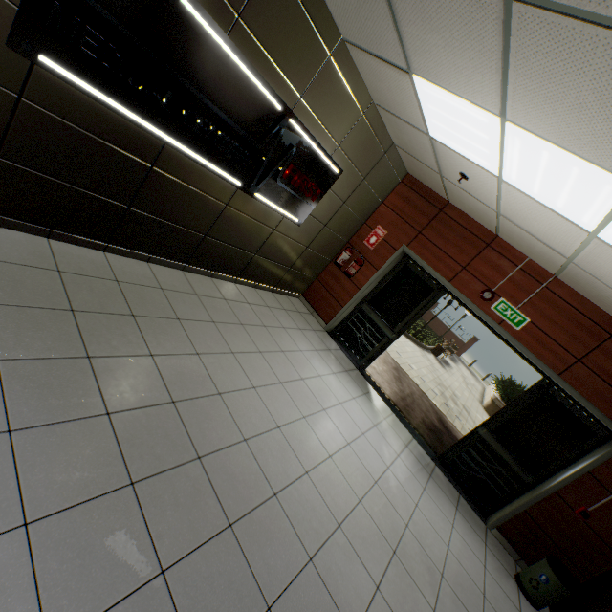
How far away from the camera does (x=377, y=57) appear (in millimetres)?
3039

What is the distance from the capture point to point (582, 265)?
348 cm

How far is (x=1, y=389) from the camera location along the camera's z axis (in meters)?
1.77

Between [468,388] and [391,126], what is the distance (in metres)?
16.4

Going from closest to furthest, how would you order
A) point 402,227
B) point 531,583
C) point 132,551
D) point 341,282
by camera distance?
1. point 132,551
2. point 531,583
3. point 402,227
4. point 341,282

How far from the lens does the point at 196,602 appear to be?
1.64 metres

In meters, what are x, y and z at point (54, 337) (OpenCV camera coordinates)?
(-1.84, 0.23, 2.23)

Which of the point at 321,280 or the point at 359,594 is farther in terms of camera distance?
the point at 321,280

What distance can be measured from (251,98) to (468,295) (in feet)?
13.9

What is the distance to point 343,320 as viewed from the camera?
641 cm

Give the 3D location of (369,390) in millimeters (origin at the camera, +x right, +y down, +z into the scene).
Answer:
(1145, 1524, 5512)

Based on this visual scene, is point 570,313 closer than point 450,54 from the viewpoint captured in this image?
No

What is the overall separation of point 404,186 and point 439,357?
15275 mm

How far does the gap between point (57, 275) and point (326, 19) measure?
3.52m

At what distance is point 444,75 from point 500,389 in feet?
62.6

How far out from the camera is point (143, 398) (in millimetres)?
2348

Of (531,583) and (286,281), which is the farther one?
(286,281)

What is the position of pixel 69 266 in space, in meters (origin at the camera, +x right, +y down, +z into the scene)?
(-2.21, -0.37, 2.86)

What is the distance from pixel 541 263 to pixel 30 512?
5.83m

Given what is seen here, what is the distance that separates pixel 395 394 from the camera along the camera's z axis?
6.23m

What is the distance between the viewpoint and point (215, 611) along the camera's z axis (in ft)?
5.47

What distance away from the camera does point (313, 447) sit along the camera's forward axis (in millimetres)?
3266

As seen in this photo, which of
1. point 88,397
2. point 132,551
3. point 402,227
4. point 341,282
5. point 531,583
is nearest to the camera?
point 132,551
